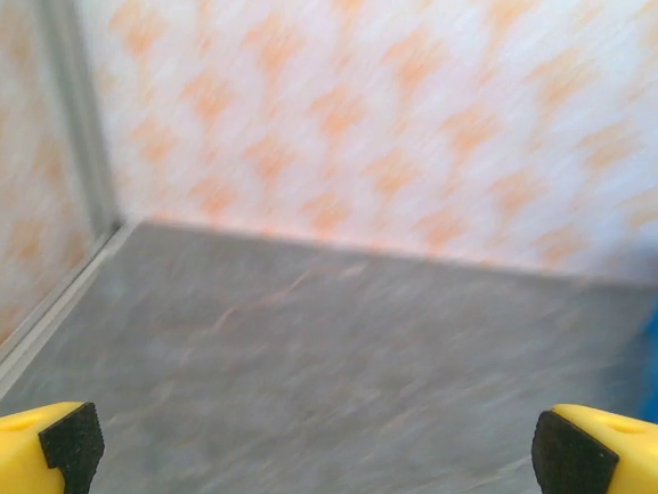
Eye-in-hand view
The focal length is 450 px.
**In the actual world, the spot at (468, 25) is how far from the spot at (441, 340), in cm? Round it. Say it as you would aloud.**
Thirty centimetres

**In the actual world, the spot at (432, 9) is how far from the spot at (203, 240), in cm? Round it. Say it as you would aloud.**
Thirty-five centimetres

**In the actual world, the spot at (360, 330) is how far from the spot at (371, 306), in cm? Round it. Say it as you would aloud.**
Four centimetres

